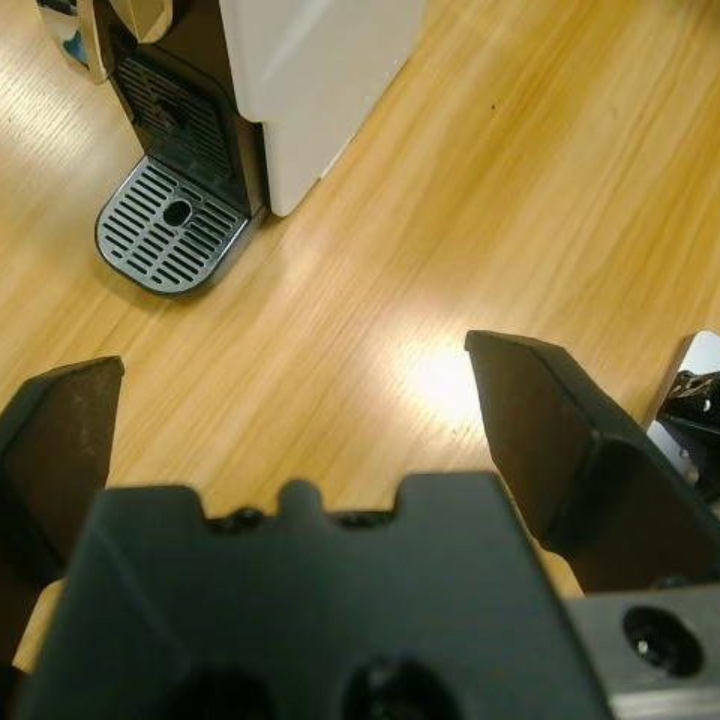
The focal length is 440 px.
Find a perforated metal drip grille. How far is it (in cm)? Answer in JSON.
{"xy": [164, 231], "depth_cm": 28.5}
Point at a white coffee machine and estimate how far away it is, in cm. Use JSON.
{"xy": [245, 96], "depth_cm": 18.8}
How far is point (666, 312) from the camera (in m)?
0.302
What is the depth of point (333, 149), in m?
0.305
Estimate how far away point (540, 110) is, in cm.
32.8
